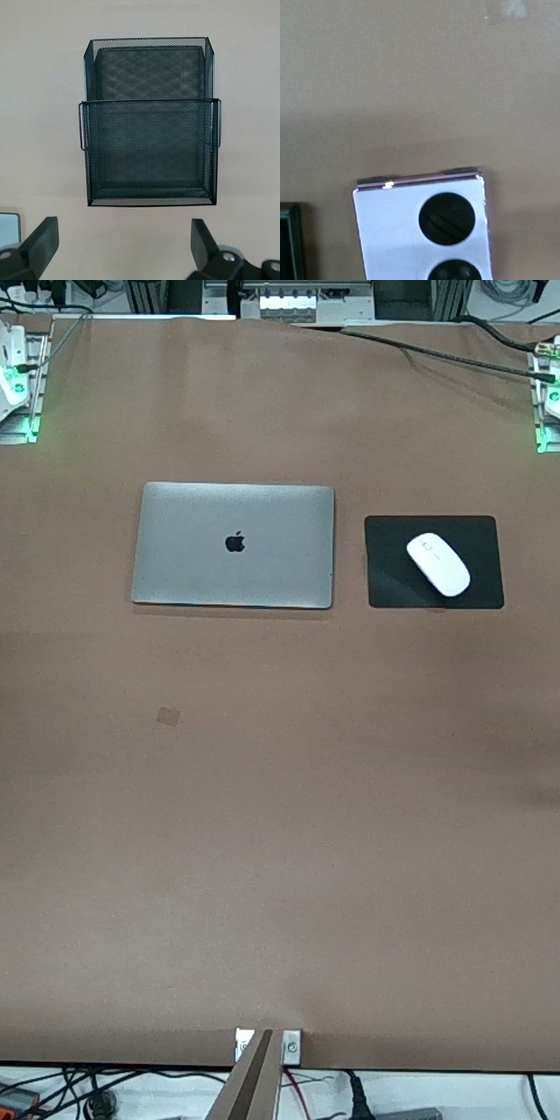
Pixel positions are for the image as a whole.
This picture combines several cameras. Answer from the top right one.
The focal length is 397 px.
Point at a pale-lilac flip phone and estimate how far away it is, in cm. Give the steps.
Location: (424, 245)
Edge pixels: (362, 252), (489, 239)
Size in the image = sqrt((489 - 362)**2 + (252 - 239)**2) = 128 px
Physical size ~ 7.5 cm
Depth = focal length * physical size / size in the image = 397 * 7.5 / 128 = 23.3 cm
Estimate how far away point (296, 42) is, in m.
0.221
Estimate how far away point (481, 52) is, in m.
0.224
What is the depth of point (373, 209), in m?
0.228
